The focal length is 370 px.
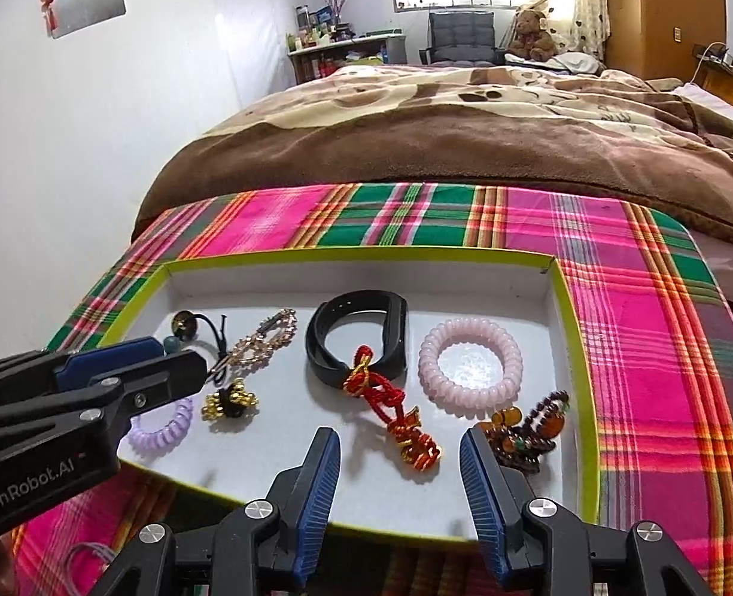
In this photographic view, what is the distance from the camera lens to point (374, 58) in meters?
2.117

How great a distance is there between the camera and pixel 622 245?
0.234 metres

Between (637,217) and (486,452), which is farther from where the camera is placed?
(637,217)

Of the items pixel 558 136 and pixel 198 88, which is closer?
pixel 558 136

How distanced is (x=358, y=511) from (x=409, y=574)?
0.111 ft

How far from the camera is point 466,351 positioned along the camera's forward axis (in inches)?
7.19

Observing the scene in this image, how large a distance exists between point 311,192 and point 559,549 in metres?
0.371

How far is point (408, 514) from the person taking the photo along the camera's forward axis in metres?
0.126

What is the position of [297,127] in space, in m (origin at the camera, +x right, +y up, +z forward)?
(-0.162, 0.394, 0.774)

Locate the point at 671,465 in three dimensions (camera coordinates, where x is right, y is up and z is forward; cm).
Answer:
(13.8, -7.1, 11.1)

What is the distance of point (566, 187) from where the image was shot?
1.732 feet

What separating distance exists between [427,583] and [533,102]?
3.404 ft

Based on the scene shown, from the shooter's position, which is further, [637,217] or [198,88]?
[198,88]

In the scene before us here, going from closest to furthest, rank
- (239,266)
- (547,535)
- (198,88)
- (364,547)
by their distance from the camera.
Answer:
(547,535) → (364,547) → (239,266) → (198,88)

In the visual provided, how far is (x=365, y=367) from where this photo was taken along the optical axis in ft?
0.475

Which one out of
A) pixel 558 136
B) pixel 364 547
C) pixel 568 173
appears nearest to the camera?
pixel 364 547

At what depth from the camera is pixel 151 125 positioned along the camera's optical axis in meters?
1.338

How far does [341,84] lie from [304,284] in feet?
3.666

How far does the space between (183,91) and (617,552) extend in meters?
2.041

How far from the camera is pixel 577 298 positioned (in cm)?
20.0

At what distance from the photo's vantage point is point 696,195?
0.458 meters

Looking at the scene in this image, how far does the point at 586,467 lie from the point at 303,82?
113.48 inches

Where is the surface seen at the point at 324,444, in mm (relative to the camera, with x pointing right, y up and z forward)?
(-13, -44, 104)
